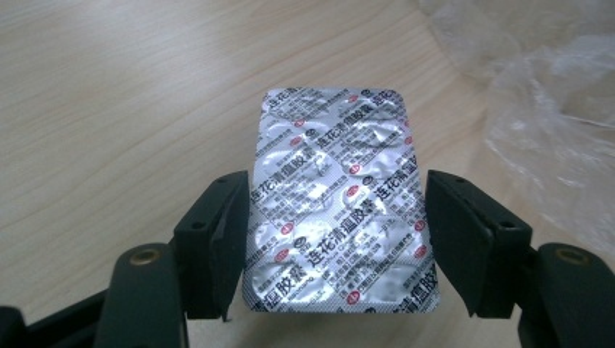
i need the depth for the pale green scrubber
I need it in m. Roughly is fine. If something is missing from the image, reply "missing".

missing

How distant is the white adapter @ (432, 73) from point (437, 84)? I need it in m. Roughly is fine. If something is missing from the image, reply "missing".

missing

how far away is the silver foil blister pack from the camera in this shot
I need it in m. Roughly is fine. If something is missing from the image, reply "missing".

I'd say 0.10 metres.

